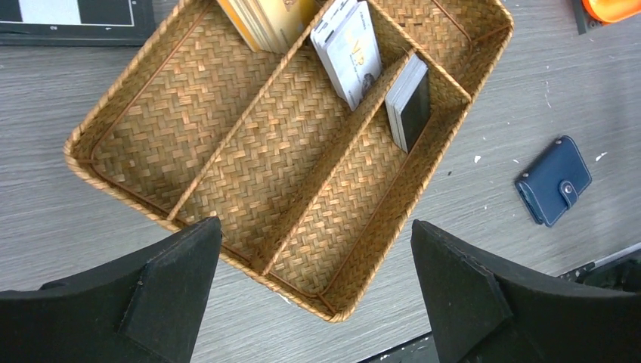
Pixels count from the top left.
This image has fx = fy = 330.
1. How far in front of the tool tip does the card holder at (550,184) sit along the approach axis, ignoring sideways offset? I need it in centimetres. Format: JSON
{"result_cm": 18.8}
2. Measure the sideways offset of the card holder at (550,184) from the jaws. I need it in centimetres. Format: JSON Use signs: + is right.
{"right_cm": 30.5}
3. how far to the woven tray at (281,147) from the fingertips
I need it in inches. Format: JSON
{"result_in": 7.2}
